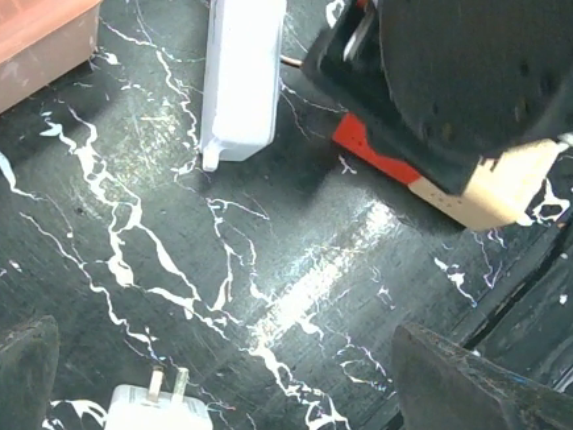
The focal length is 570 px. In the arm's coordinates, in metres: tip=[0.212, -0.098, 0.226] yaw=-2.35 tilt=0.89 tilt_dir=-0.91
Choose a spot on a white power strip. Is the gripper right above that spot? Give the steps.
White power strip: pixel (246, 46)
Where the gripper would land: (169, 293)
Gap right in the picture ≈ 0.032 m
Gap up in the picture ≈ 0.127 m
Picture right, in the arm's axes = (cos(yaw), sin(yaw)) = (cos(-2.35), sin(-2.35)) = (-0.703, -0.711)
Picture up, in the arm's axes = (-sin(yaw), cos(yaw)) = (0.711, -0.703)
Move = gap right × picture right + gap up × picture up = 0.032 × (-0.703, -0.711) + 0.127 × (0.711, -0.703) = (0.068, -0.112) m
Target = tip + move = (0.212, -0.098) + (0.068, -0.112) = (0.280, -0.210) m
Distance to move = √(0.068² + (-0.112)²) = 0.131 m
Lined up (within 0.02 m)? 0.131 ≥ 0.02, so no
